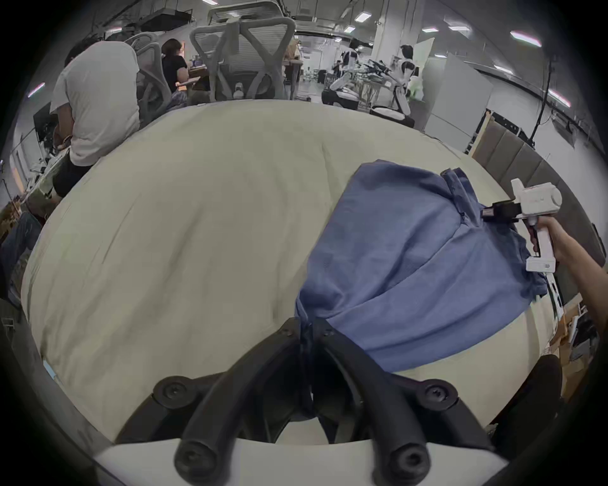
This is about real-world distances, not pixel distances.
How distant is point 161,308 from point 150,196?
8.02 inches

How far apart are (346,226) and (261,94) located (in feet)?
3.425

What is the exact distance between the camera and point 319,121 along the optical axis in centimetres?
49.0

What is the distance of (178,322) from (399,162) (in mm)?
504

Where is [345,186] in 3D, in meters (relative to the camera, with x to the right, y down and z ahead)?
(0.064, -0.090, 0.272)

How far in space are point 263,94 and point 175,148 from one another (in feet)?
2.518

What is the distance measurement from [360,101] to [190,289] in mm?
4009

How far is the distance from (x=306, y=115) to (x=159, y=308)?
66.7 cm

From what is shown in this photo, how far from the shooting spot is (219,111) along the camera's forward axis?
21.40 inches

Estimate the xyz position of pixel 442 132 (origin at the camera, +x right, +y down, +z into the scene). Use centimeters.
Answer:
(226.6, -184.0, 201.7)

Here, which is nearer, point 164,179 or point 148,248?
point 148,248

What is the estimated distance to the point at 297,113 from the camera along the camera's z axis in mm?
542

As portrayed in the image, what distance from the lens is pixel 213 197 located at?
22.6 centimetres

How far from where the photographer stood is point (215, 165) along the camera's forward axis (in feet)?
0.910

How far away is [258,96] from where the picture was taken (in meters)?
0.772

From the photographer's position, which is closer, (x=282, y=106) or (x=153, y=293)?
(x=153, y=293)

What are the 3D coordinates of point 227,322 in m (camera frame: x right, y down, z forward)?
(-0.066, 0.068, 0.137)

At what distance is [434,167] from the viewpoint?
0.421 meters

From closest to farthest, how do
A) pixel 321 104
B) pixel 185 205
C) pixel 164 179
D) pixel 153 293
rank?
pixel 153 293
pixel 185 205
pixel 164 179
pixel 321 104

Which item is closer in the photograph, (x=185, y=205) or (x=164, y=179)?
(x=185, y=205)

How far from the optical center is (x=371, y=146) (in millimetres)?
411

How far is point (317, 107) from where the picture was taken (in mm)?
655

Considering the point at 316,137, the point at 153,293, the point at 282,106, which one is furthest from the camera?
the point at 282,106
